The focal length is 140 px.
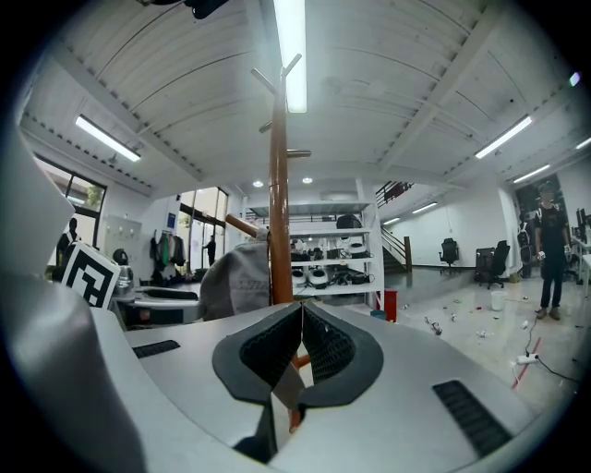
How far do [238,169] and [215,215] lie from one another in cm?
481.3

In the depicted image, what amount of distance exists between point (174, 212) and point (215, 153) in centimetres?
303.3

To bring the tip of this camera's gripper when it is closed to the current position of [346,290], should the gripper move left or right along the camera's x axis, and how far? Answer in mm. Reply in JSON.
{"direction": "right", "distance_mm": 656}

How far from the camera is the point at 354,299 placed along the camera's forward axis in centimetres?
232.3

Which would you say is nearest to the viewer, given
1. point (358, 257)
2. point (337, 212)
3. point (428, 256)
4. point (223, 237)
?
point (358, 257)

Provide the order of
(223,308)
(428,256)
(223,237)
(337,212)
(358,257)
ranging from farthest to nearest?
(223,237) > (428,256) > (337,212) > (358,257) > (223,308)

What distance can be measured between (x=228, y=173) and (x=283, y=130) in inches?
113.54

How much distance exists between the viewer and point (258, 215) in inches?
94.03

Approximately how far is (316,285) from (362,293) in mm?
1156

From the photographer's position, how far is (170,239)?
3.098 metres

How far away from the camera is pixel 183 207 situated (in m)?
4.201

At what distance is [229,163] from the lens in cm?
234.8

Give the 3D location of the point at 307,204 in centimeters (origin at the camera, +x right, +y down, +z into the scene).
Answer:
(13.6, -43.4, 196.7)

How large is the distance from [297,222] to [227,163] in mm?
6150

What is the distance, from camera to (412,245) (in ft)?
15.088

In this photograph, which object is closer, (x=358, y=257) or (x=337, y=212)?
(x=358, y=257)

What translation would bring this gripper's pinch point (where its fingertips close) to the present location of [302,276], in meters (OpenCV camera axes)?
(0.067, 0.582, 1.956)

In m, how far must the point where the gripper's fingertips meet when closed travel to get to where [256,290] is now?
0.079

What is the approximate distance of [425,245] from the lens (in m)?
3.974

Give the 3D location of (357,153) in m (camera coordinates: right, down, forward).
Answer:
(1.083, -1.480, 2.227)

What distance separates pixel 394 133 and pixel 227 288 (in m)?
2.727

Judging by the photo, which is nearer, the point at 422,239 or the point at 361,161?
the point at 361,161

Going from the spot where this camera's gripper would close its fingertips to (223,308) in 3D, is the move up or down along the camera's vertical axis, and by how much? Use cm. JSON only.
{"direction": "down", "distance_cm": 4.9}

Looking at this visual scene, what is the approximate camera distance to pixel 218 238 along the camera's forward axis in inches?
258.23

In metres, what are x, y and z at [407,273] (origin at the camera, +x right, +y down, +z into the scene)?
(3.756, 1.345, 3.993)

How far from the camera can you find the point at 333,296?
252.5cm
